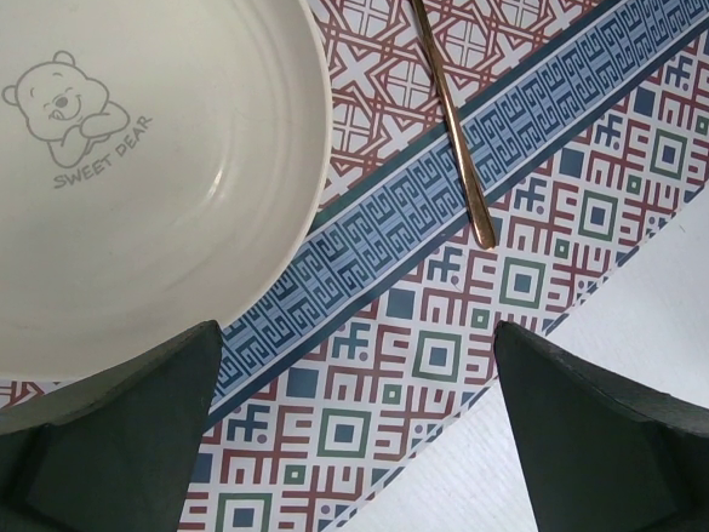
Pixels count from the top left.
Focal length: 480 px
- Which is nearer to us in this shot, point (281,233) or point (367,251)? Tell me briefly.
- Point (281,233) is closer.
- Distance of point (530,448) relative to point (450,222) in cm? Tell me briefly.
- Close to 14.8cm.
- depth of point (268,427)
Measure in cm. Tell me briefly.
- That's 22.9cm.
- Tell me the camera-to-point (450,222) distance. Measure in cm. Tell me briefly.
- It's roughly 24.7cm from the lens.
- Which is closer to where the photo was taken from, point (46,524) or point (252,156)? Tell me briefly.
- Looks like point (46,524).
